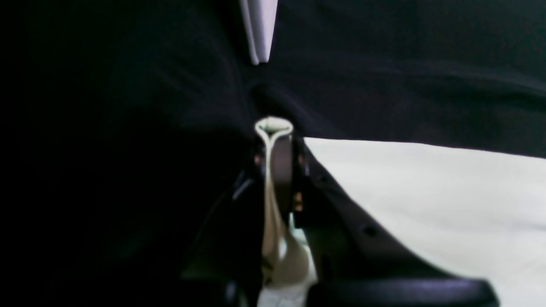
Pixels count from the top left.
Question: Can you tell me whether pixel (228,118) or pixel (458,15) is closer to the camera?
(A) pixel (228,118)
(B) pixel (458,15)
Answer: (A) pixel (228,118)

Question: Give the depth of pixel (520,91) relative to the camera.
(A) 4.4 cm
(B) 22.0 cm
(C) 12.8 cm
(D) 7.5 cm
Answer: (B) 22.0 cm

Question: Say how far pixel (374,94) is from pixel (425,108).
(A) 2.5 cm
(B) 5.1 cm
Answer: (B) 5.1 cm

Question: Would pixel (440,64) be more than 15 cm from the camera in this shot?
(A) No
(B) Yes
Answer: (B) Yes

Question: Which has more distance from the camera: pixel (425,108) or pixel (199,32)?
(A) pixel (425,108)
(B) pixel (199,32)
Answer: (A) pixel (425,108)

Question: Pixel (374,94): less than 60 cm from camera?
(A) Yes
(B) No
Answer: (A) Yes

